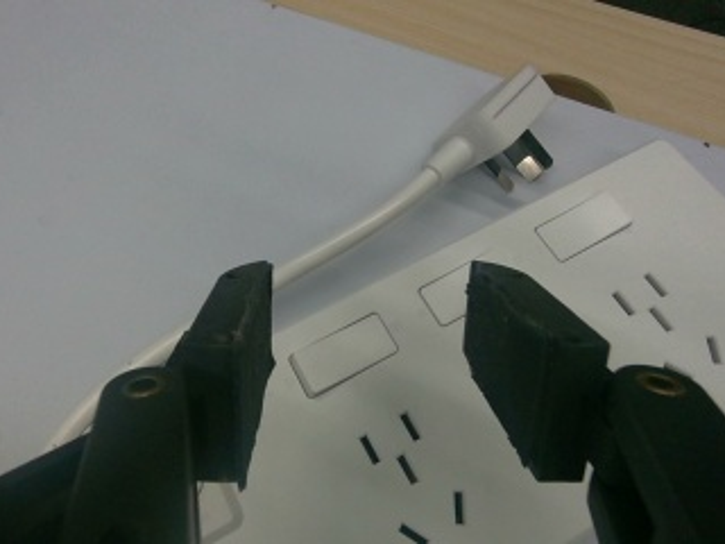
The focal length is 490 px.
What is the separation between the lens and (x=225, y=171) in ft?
0.639

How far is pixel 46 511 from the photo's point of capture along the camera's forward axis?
0.190 ft

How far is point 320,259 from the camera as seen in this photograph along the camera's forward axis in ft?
0.520

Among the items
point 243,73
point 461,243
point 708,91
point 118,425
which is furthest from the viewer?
point 708,91

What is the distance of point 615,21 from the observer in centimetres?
26.3

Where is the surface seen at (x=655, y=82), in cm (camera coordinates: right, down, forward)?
(14.1, -9.1, 24.8)

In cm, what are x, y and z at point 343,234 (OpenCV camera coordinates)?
(-0.7, -1.2, 16.0)

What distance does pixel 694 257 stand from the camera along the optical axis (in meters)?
0.158

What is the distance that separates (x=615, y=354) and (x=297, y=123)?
14.5 cm

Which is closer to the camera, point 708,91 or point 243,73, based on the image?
point 243,73

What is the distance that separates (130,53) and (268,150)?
0.289 ft

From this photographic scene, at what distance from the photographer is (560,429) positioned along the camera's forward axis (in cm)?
7.6

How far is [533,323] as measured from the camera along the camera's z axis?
7.9cm

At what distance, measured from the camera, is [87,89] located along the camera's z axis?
0.686ft

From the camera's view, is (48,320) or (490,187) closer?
(48,320)

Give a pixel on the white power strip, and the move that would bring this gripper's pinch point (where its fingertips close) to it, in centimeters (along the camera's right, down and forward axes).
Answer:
(687, 270), offset (9.8, -0.9, 4.3)

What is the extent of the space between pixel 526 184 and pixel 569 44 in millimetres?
109

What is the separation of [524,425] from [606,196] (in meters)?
0.110
